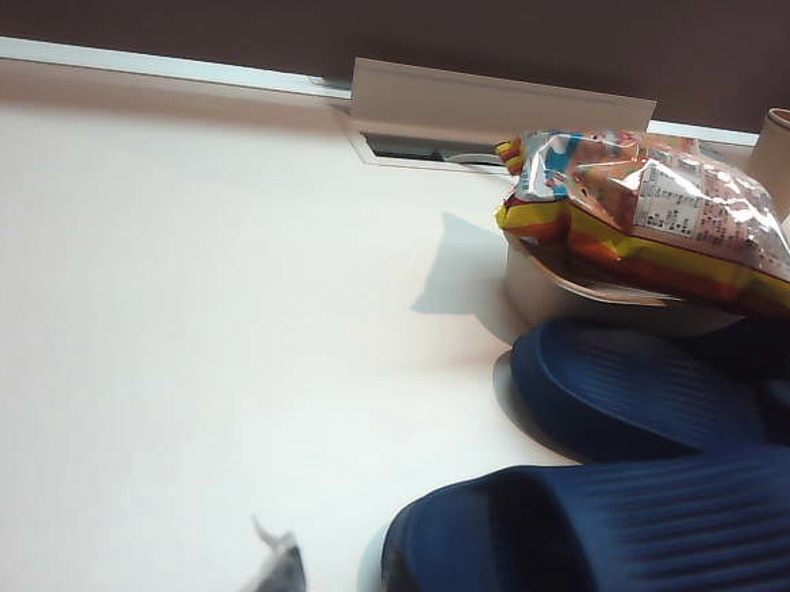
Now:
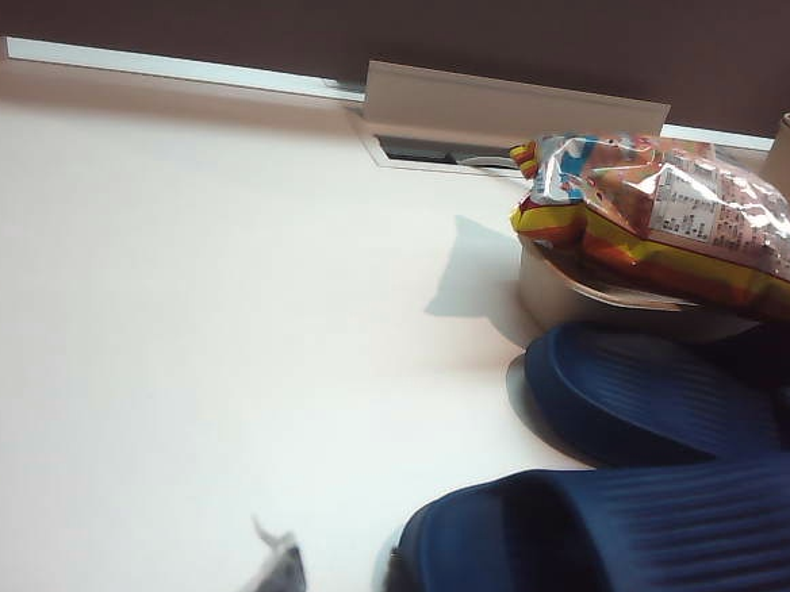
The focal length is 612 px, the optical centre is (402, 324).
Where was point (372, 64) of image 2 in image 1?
[359, 61]
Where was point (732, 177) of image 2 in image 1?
[716, 172]
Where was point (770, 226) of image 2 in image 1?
[753, 221]
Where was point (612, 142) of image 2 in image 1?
[596, 138]
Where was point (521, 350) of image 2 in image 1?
[508, 347]
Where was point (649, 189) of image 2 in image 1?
[634, 185]
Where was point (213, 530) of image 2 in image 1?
[198, 531]
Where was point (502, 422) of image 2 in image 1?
[489, 419]
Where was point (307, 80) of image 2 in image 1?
[294, 78]
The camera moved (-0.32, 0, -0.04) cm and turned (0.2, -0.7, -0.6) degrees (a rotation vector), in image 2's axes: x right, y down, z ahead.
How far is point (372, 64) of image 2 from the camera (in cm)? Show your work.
Same point in image 1: (359, 61)
Lens distortion: small
Without the rotation = (359, 61) rotated by (-0.2, 0.7, 0.6) degrees = (369, 63)
Parallax in x = 369 - 372 = -3 px, too small to triangulate
Estimated depth ≈ 57.6 cm
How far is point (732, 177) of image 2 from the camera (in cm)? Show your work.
Same point in image 1: (716, 172)
Lens distortion: small
Without the rotation = (716, 172) rotated by (-0.2, 0.7, 0.6) degrees = (727, 177)
Parallax in x = 727 - 732 = -5 px, too small to triangulate
Estimated depth ≈ 34.4 cm
